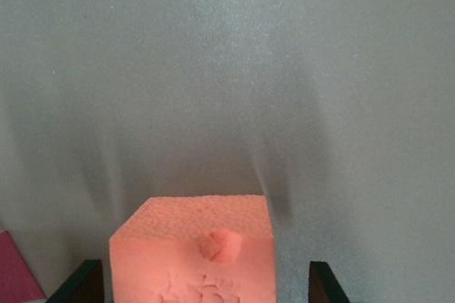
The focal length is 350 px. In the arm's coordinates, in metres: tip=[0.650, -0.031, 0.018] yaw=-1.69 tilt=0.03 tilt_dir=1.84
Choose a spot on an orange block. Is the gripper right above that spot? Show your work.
Orange block: pixel (194, 267)
Going straight down, the gripper lands at: (206, 283)
Offset right in the picture: about -0.001 m
Offset up in the picture: about 0.023 m
Picture right, in the arm's axes = (cos(yaw), sin(yaw)) = (cos(-1.69), sin(-1.69)) = (-0.119, -0.993)
Picture up, in the arm's axes = (-sin(yaw), cos(yaw)) = (0.993, -0.119)
Move = offset right * picture right + offset up * picture up = -0.001 * (-0.119, -0.993) + 0.023 * (0.993, -0.119) = (0.023, -0.002) m
New position = tip + move = (0.650, -0.031) + (0.023, -0.002) = (0.673, -0.033) m
Length of the move = sqrt(0.023^2 + (-0.002)^2) = 0.023 m
Lined up (within 0.02 m)? 0.023 >= 0.02, so no
